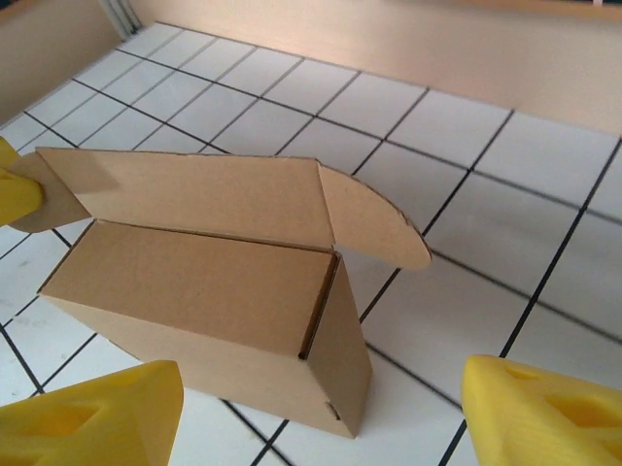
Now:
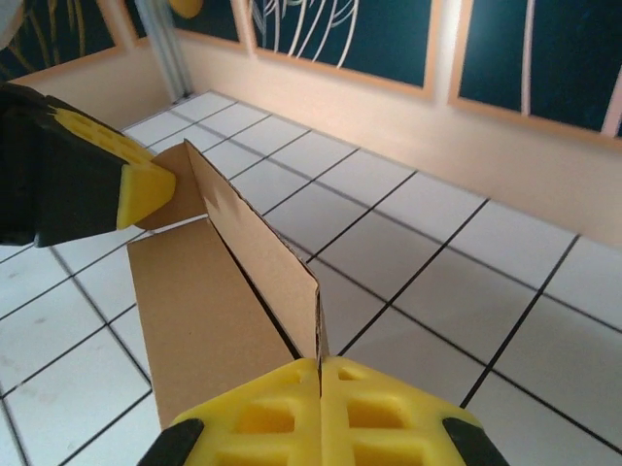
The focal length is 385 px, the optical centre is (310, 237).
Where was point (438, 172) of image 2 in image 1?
[379, 69]
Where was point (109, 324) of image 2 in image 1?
hidden
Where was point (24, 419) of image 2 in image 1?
[23, 342]
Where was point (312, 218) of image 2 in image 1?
[259, 135]
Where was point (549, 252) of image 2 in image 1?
[482, 132]
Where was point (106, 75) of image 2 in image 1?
[45, 20]
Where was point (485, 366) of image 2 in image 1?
hidden
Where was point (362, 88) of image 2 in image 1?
out of view
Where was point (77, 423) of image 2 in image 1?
[65, 339]
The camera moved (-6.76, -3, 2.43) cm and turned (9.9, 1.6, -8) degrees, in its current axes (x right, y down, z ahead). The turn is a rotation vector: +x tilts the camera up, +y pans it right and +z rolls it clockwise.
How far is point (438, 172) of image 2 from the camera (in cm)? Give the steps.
Match in image 1: (379, 69)
Lens distortion: small
Corrected for the turn = (379, 69) rotated by (-9.9, -1.6, 8) degrees = (381, 153)
Parallax in x = 381 − 438 = -57 px
Pixels from centre = 381 − 310 = 71 px
Depth = (focal length × move right − pixels from centre × move ahead) / parallax = (385 × (-6.76) − 71 × 2.43) / (-57) = (-2602.6 − 172.53) / (-57) = -2775.13 / (-57) = 48.7 cm
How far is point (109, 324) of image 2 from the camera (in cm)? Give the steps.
Match in image 1: hidden, so can't triangulate
Depth by eye ≈ 38.7 cm
